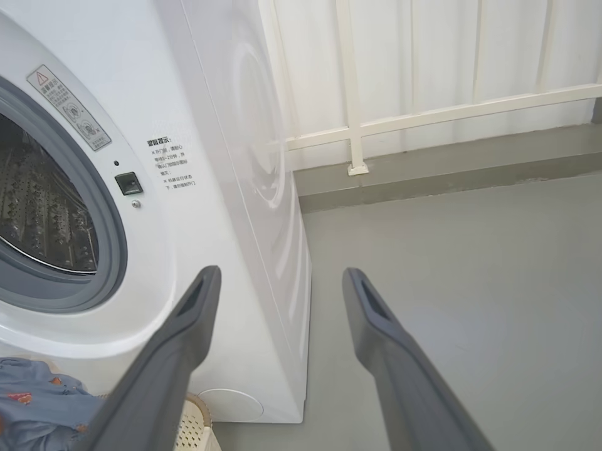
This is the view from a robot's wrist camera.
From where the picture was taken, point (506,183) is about 1.02 m away.
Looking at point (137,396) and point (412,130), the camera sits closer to point (137,396).
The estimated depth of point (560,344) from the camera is 0.54 m.
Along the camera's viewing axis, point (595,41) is 0.91 m out.
